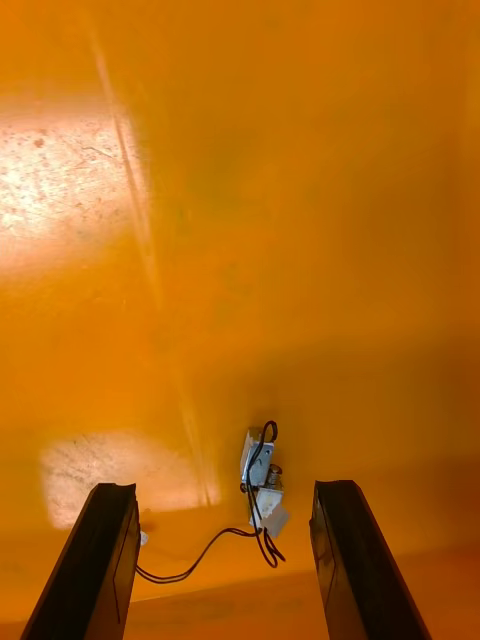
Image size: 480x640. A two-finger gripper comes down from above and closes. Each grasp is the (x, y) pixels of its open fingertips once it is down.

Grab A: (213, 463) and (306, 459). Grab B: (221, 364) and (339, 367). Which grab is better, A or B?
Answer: A

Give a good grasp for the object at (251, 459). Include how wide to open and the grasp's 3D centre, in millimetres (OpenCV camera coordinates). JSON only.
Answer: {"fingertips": [[206, 472], [313, 482]], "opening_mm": 48, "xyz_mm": [13, 73, 171]}

